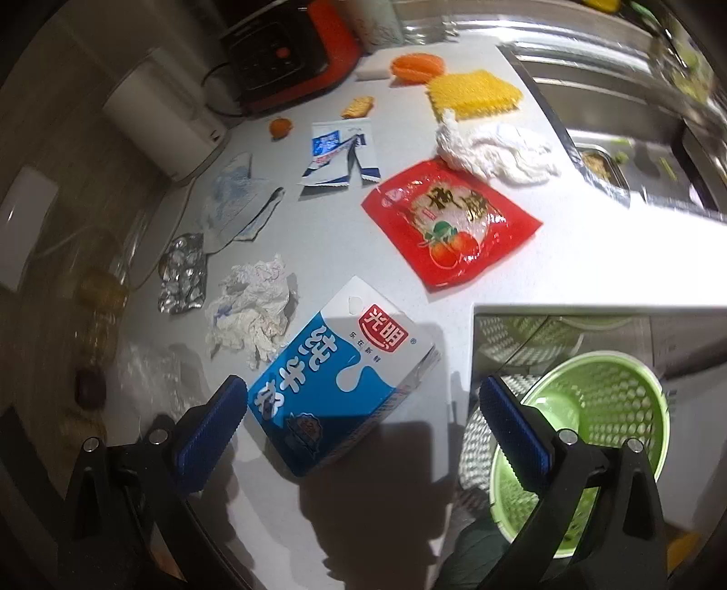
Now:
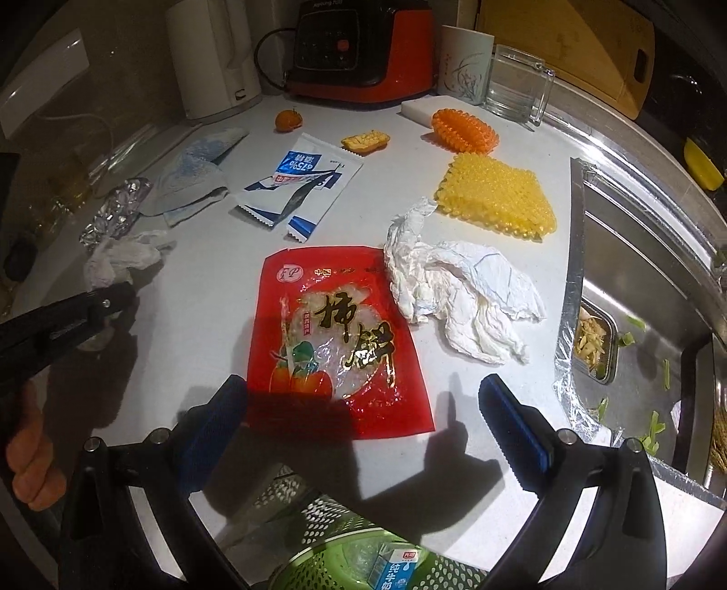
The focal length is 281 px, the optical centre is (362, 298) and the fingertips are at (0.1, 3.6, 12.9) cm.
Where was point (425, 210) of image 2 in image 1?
[451, 116]
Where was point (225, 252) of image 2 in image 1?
[324, 220]
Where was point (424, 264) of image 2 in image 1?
[470, 146]
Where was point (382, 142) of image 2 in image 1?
[369, 102]
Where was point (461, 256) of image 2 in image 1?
[487, 132]
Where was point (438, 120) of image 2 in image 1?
[396, 69]
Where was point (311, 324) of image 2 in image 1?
[432, 212]
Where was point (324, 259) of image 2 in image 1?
[408, 177]
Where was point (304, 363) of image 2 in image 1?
[447, 233]
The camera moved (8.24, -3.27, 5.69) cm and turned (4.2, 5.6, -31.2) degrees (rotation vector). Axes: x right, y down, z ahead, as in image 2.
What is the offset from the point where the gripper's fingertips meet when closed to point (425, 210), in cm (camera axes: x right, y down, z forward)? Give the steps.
Same point in image 1: (451, 116)
Lens distortion: too large to triangulate
Depth ≈ 14.5 cm
Right of the camera ≈ 3.4 cm
Down from the camera ≈ -4.8 cm
Offset = (right, down, depth) - fingertips = (3.4, -4.8, 14.5) - (0.1, 3.6, 12.9) = (3.3, -8.4, 1.6) cm
Would closing now pinch that exact spot? no
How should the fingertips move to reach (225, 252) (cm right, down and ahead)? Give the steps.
Same point in image 1: (324, 220)
Lens distortion: too large to triangulate
Depth ≈ 19.1 cm
Right of the camera ≈ -10.3 cm
Down from the camera ≈ -3.5 cm
Offset = (right, down, depth) - fingertips = (-10.3, -3.5, 19.1) - (0.1, 3.6, 12.9) = (-10.4, -7.1, 6.2) cm
Would closing now pinch that exact spot? no
